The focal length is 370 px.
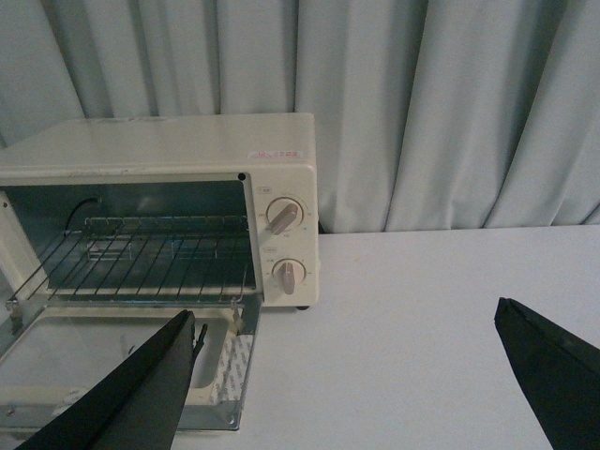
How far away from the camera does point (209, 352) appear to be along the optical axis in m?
0.41

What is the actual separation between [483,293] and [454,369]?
142 millimetres

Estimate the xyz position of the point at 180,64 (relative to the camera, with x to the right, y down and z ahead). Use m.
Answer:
(-0.154, -0.212, 0.475)

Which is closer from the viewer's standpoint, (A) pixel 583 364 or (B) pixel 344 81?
(A) pixel 583 364

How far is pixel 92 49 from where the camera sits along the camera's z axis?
1.555 ft

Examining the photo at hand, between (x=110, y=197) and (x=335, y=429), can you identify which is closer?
(x=335, y=429)

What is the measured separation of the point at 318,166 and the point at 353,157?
5.3 cm

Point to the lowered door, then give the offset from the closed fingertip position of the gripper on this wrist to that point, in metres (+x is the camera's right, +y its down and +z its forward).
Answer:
(122, 375), offset (-0.043, 0.007, -0.027)

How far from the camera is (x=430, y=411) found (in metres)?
0.35

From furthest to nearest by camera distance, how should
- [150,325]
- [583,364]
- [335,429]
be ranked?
[150,325]
[335,429]
[583,364]

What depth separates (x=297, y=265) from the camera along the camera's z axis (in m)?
0.40

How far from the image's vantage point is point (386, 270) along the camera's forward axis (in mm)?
537

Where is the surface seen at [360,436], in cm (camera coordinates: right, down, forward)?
(5.4, 18.6, 33.4)

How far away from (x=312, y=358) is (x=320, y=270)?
0.16 metres

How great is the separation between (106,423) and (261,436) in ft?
1.03

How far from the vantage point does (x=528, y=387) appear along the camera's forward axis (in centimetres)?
8.9

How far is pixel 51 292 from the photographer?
436mm

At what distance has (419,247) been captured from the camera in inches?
22.93
